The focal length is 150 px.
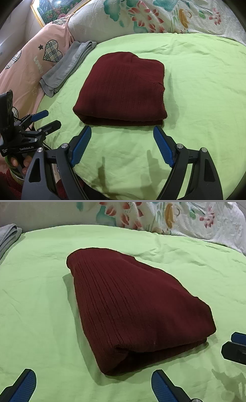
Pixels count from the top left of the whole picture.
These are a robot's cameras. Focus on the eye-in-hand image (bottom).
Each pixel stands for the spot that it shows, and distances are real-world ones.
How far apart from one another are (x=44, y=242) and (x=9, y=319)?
1.066 ft

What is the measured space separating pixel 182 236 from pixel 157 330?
2.017 feet

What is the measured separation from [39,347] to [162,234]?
65.7cm

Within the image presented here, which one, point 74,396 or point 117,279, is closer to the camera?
point 74,396

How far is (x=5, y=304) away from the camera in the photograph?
10.10 inches

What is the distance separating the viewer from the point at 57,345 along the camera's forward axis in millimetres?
213

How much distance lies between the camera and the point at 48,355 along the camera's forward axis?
0.643ft

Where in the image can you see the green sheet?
(37, 315)

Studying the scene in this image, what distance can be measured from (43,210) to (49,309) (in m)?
0.46

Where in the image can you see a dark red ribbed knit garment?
[136, 307]

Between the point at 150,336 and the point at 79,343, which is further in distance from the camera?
the point at 79,343

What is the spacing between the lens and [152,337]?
189 millimetres

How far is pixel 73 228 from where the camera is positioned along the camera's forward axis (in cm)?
51.8

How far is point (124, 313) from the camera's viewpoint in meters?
0.19

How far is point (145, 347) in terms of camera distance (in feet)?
0.60

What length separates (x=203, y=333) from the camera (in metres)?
0.24

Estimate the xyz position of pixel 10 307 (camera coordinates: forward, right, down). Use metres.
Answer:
(0.253, -0.228, 0.004)

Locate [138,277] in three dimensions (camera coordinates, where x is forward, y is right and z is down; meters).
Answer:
(0.255, 0.026, -0.042)

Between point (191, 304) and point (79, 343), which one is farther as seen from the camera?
point (191, 304)
